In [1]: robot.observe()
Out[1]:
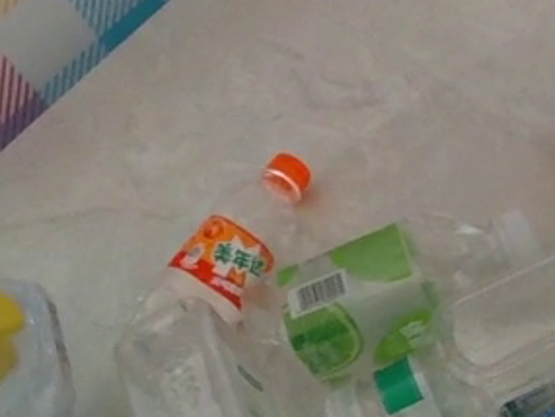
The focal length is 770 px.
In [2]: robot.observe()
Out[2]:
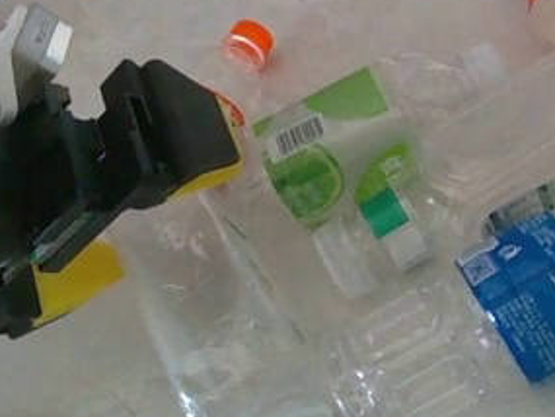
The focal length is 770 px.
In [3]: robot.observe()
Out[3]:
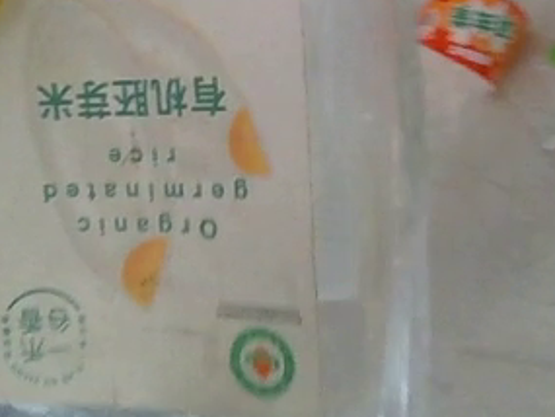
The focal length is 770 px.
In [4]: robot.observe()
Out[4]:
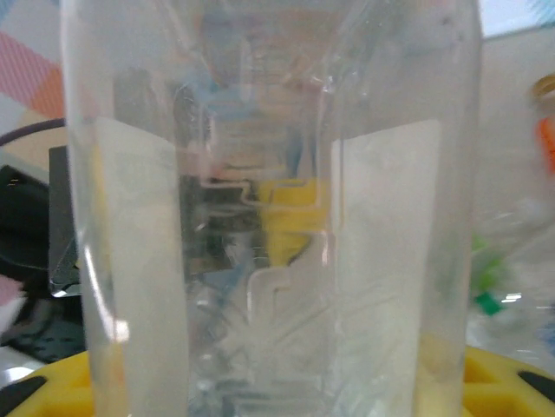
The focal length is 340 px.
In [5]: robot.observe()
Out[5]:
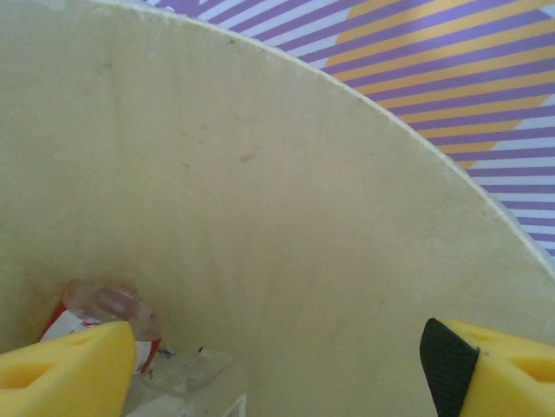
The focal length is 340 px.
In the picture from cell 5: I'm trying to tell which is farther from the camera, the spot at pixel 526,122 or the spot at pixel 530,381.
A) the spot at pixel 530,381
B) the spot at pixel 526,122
B)
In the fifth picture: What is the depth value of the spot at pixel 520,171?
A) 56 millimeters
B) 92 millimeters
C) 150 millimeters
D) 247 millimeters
C)
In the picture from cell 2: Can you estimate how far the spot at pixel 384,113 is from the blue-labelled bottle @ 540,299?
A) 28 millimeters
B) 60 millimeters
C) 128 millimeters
C)
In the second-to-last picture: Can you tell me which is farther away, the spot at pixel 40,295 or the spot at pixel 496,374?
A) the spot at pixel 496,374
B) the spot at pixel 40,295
B)
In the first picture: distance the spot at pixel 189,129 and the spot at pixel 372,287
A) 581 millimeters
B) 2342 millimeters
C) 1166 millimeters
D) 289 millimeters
D)
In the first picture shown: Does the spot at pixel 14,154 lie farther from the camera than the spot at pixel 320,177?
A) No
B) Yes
B)
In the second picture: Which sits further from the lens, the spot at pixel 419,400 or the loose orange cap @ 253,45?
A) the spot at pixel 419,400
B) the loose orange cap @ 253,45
B)
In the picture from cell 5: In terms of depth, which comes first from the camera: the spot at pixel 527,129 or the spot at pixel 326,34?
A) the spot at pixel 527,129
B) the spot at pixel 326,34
A)
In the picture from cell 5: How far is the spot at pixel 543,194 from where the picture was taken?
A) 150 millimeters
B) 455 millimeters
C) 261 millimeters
A)
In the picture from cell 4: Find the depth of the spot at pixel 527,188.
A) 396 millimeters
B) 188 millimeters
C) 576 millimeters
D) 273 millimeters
A)
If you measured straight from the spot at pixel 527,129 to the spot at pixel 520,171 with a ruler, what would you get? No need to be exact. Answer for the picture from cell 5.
20 millimeters
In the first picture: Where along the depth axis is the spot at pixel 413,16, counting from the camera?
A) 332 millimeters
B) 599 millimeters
B)
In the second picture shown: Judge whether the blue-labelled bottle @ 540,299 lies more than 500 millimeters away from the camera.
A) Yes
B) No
B)
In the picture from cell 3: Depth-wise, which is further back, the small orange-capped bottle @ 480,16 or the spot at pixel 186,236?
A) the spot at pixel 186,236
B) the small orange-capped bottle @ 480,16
B)
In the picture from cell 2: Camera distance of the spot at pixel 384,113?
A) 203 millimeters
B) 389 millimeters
B)
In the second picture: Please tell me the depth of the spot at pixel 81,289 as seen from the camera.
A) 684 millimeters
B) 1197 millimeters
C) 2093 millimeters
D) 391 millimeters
D)
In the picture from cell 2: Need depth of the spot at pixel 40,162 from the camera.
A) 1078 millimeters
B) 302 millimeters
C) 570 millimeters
B)
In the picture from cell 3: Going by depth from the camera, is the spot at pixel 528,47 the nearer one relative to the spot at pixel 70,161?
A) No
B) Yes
A)
